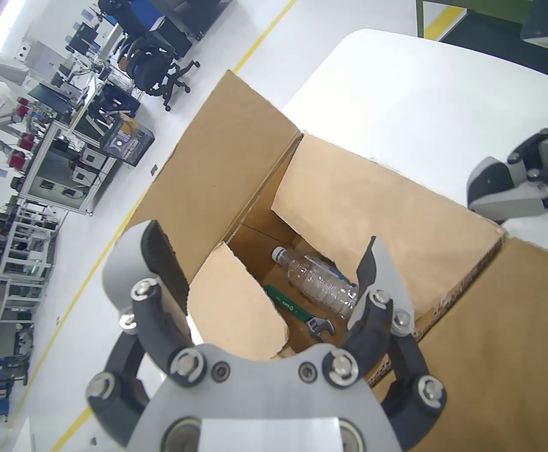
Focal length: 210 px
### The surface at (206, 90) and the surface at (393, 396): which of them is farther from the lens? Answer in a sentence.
Of the pair the surface at (206, 90) and the surface at (393, 396), the one farther out is the surface at (206, 90).

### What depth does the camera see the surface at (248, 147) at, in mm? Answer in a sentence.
From the lens, the surface at (248, 147) is about 277 millimeters away.

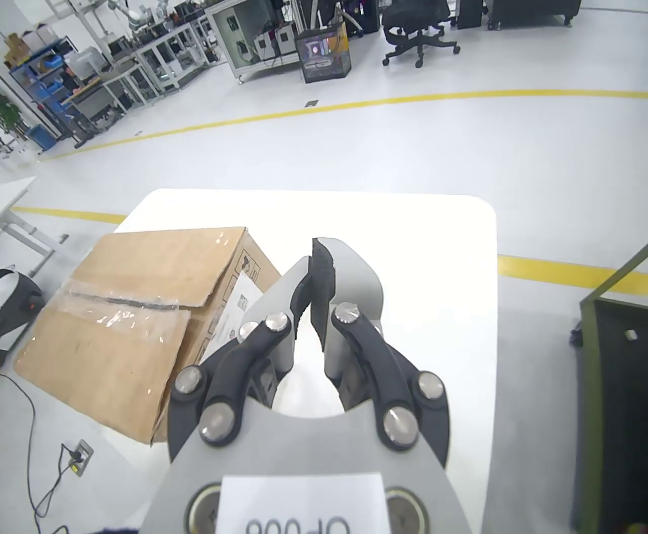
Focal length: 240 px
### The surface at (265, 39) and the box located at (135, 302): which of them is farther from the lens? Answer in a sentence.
Of the pair the surface at (265, 39) and the box located at (135, 302), the one farther out is the surface at (265, 39).

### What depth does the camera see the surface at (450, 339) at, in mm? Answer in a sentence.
From the lens, the surface at (450, 339) is about 321 millimeters away.

